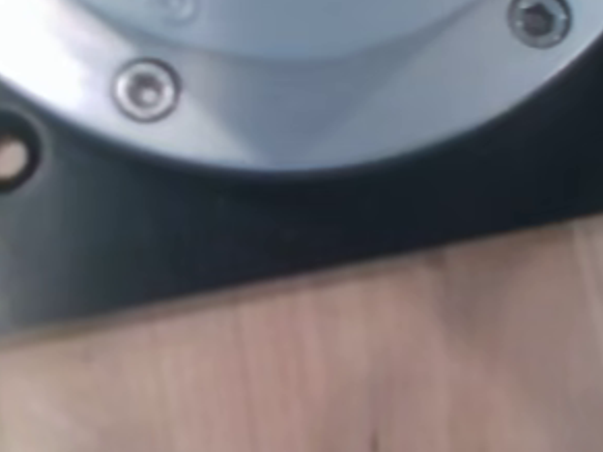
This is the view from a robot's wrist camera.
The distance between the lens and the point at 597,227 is 7.3 inches.
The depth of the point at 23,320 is 7.1 inches.
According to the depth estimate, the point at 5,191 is 7.2 inches from the camera.
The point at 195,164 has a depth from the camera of 6.9 inches.
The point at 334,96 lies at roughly 6.8 inches from the camera.
